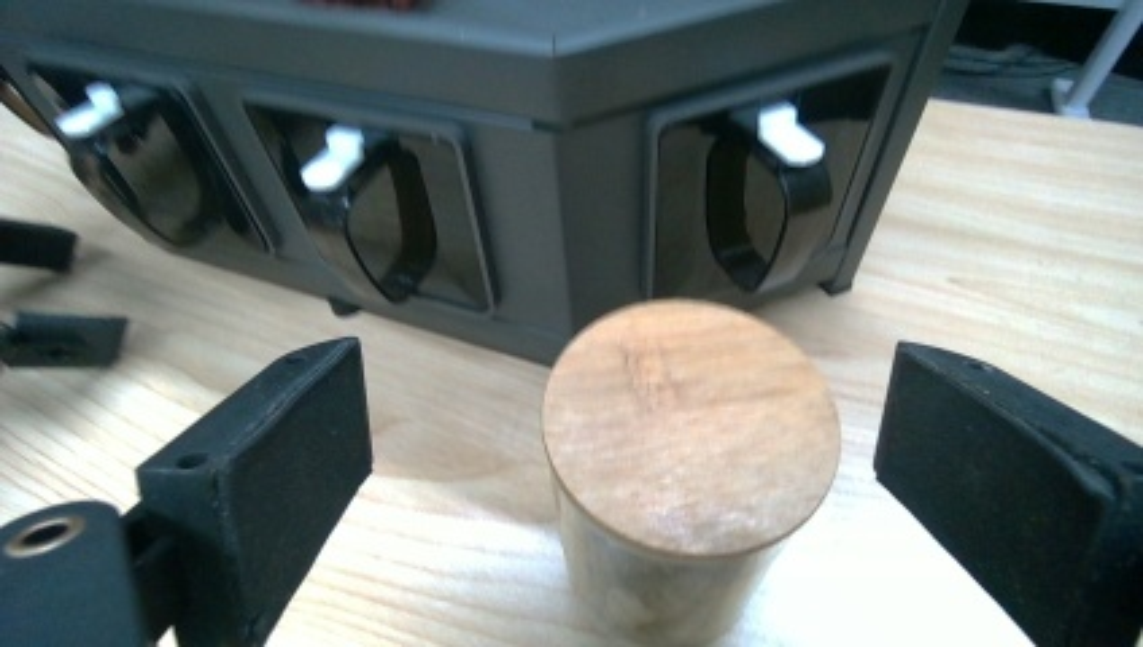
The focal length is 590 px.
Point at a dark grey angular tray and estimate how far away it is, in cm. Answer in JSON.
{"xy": [580, 82], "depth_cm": 14.8}
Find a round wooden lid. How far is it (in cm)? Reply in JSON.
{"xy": [691, 427], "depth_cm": 13.3}
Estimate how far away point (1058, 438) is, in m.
0.07
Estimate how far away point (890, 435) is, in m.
0.09
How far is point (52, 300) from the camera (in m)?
0.30
